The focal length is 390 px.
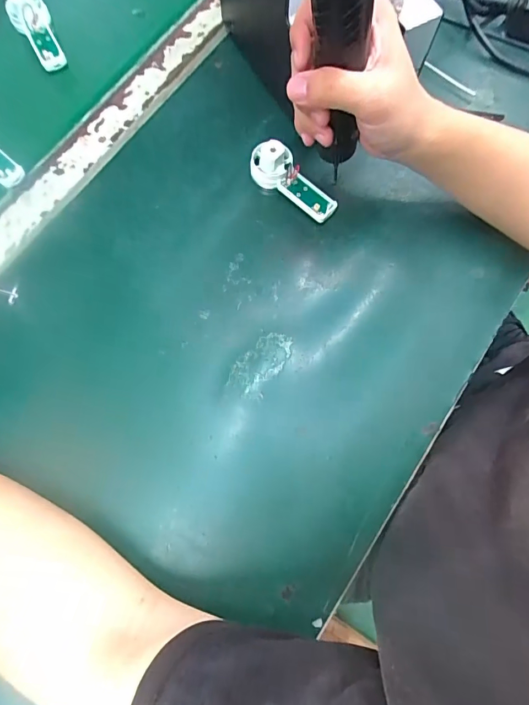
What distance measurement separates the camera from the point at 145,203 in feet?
1.265

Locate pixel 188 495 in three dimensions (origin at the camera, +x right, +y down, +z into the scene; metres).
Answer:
(-0.061, 0.116, 0.310)

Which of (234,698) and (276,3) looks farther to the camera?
(276,3)

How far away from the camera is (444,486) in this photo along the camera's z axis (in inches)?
11.09

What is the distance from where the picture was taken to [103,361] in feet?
1.110

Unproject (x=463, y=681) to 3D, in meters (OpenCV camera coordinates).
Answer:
(0.076, 0.126, 0.143)

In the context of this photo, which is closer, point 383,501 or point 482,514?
point 482,514

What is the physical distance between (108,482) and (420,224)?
36.8cm

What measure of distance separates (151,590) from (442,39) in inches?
23.57

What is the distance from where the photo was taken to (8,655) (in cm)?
21.9

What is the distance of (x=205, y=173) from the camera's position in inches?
15.47

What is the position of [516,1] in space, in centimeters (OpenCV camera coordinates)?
(27.0, -37.4, 44.5)

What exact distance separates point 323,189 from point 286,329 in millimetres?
142

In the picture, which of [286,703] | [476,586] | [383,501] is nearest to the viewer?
[286,703]

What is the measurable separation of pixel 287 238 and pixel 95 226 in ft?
0.602

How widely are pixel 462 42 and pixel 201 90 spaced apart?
293mm

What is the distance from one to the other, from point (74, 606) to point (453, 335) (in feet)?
1.165

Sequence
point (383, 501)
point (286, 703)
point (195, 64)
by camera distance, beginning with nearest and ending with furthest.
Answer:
point (286, 703) < point (383, 501) < point (195, 64)

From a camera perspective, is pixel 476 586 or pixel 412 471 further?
pixel 412 471

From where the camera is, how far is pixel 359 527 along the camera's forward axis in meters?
0.304

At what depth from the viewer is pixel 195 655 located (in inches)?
7.44

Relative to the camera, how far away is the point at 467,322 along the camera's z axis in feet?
1.178

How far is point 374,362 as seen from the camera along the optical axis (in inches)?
13.62
